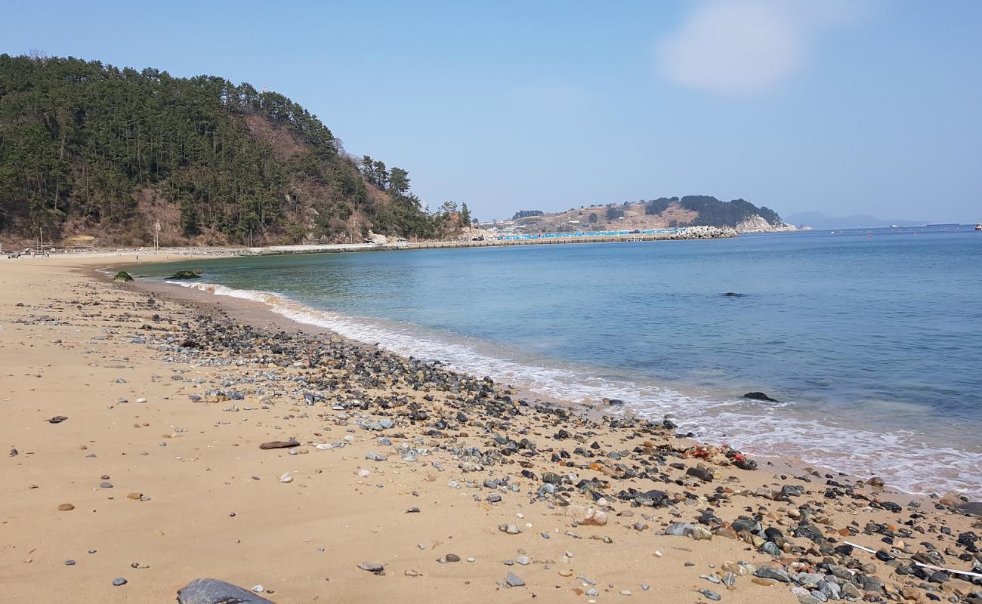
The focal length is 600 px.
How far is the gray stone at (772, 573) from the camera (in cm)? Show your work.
Edges: (753, 572), (791, 579)
Physical span ≈ 30.7 cm
Span in the image = √((791 − 753)² + (579 − 572)²) = 39 px
Depth = focal length × physical span / span in the image = 600 × 30.7 / 39 = 472.3 cm
